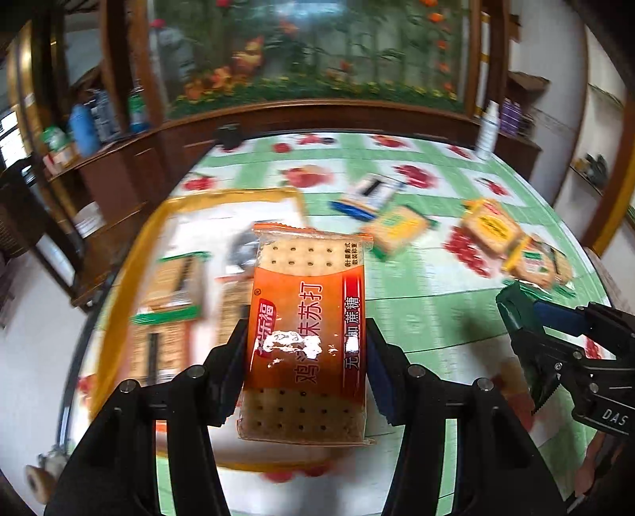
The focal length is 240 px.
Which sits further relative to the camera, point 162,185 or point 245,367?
point 162,185

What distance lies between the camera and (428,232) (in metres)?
0.289

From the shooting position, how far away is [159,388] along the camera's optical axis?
6.8 cm

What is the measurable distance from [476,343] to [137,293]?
1.121 feet

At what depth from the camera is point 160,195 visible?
1.274 metres

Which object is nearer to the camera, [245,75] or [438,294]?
[438,294]

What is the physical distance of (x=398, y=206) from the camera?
299 millimetres

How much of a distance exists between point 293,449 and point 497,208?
0.377 m

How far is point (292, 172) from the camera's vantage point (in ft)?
1.361

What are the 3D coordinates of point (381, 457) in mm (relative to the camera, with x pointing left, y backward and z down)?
(-55, -127, 141)

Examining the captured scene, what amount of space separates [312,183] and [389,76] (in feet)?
3.708

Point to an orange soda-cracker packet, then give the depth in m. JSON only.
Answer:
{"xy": [306, 341], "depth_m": 0.100}

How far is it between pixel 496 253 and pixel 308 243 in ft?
0.871

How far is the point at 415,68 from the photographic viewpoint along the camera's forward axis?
0.927m

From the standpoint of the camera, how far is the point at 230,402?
7.4cm

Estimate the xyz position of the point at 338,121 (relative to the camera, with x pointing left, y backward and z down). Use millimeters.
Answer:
(-171, -1093, -703)

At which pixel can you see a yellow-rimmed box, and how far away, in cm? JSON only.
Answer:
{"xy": [131, 278], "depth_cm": 20.5}

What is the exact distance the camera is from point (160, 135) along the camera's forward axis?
106.0 centimetres

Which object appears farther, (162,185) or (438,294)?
(162,185)
